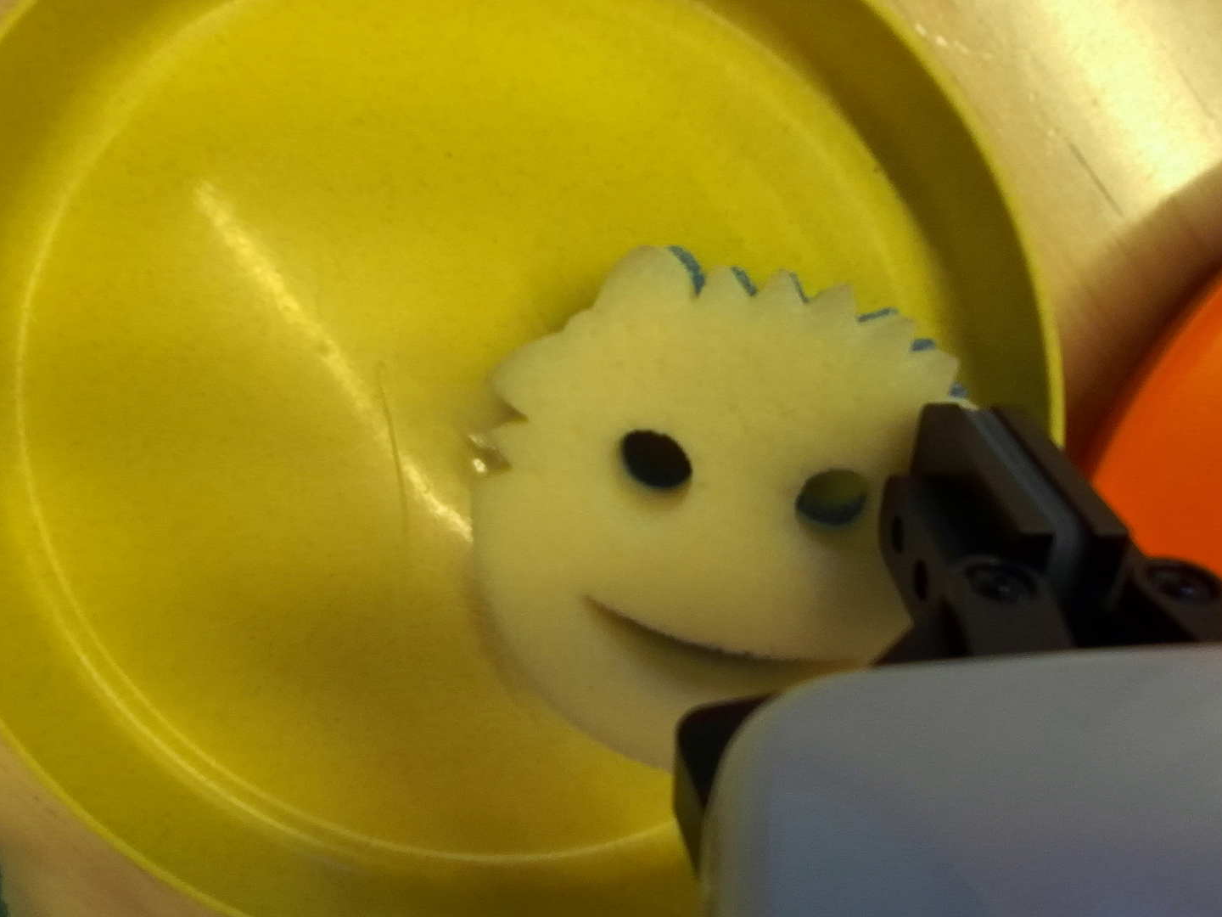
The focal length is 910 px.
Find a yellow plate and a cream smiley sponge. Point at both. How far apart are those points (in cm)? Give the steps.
Yellow plate: pixel (272, 202), depth ≈ 20.1 cm
Cream smiley sponge: pixel (708, 437), depth ≈ 16.8 cm
Offset across the image ≈ 10.7 cm
Depth offset = 20.1 - 16.8 = 3.3 cm
Straight-line distance = √(offset across the image² + depth offset²) = √(10.7² + 3.3²) = 11.2 cm
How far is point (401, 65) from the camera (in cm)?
19.4
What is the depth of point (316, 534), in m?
0.22
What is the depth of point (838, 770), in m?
0.07
